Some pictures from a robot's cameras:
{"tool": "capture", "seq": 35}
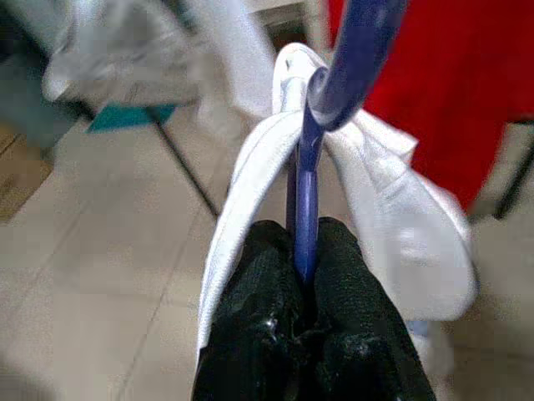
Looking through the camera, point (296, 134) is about 84 mm away.
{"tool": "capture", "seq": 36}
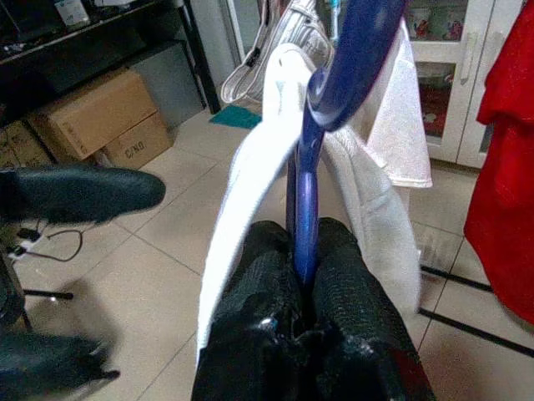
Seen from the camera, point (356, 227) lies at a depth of 106 mm.
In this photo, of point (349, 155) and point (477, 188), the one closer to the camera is point (349, 155).
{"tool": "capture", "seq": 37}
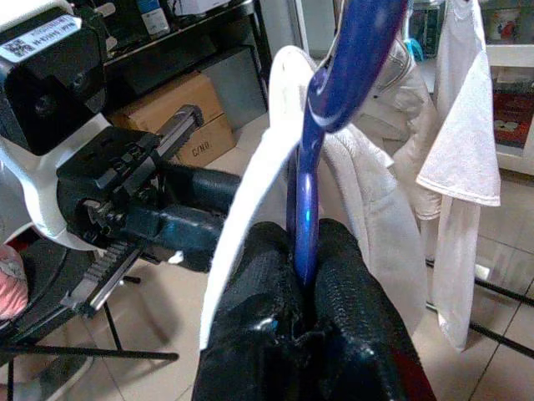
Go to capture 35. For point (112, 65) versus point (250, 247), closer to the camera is point (250, 247).
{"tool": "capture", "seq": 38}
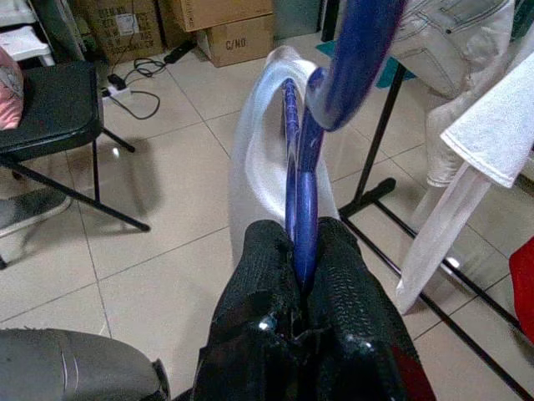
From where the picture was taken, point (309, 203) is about 76 mm away.
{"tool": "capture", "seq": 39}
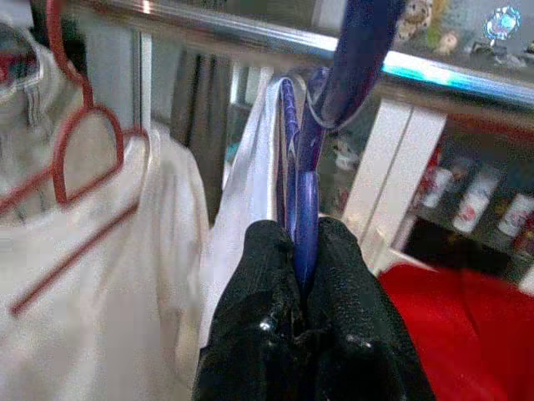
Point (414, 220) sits 780 mm from the camera.
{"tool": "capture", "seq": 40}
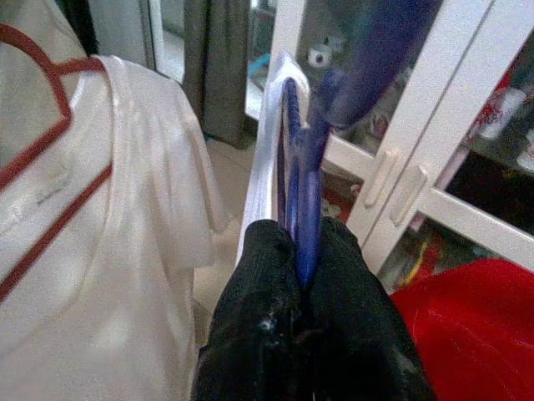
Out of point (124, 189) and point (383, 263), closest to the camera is point (124, 189).
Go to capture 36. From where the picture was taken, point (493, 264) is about 770 mm away.
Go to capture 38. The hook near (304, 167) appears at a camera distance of 78 mm.
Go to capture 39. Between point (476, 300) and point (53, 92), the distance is 367 mm.
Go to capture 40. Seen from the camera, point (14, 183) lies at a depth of 215 mm.
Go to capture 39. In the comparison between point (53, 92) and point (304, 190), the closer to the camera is point (304, 190).
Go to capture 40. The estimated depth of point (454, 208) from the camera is 644 mm.
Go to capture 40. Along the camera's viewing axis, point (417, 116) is 594 mm out.
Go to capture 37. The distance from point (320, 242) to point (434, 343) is 951 mm.
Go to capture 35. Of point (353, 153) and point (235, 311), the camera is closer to point (235, 311).
